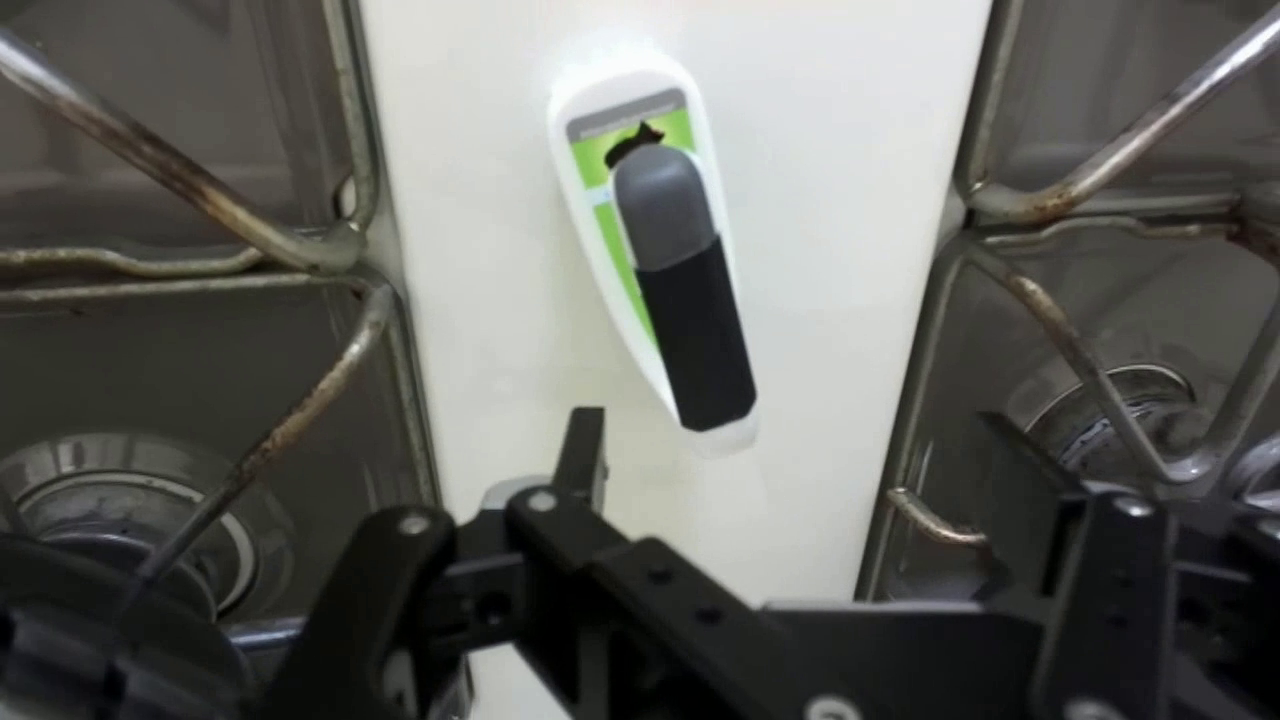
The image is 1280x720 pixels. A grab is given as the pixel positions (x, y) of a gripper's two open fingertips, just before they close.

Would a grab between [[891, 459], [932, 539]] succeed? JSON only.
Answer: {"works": true}

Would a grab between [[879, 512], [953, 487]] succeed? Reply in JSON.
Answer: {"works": true}

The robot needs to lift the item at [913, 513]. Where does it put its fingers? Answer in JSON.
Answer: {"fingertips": [[877, 512], [954, 482]]}

